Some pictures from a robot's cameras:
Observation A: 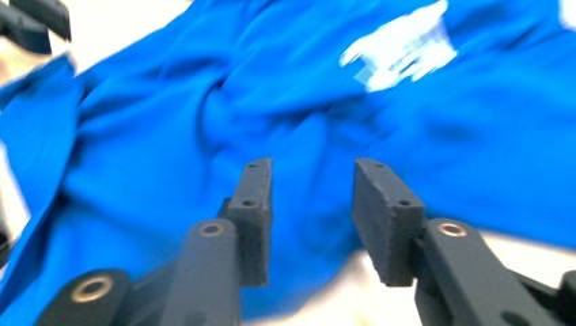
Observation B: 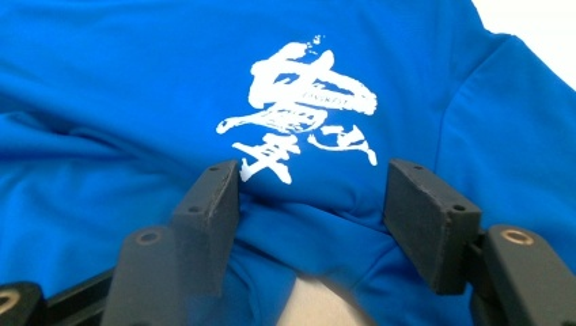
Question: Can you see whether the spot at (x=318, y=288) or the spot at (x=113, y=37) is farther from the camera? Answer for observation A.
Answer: spot at (x=113, y=37)

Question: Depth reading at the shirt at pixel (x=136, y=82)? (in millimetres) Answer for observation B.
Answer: 132

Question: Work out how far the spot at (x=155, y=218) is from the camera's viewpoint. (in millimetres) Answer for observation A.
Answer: 135

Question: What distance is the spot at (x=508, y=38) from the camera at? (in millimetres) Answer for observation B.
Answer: 138

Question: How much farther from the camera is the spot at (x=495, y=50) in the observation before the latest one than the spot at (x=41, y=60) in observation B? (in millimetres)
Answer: 40

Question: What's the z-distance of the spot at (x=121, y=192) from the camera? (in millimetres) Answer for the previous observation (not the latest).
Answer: 152

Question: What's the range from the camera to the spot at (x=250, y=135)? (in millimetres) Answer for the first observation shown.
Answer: 167

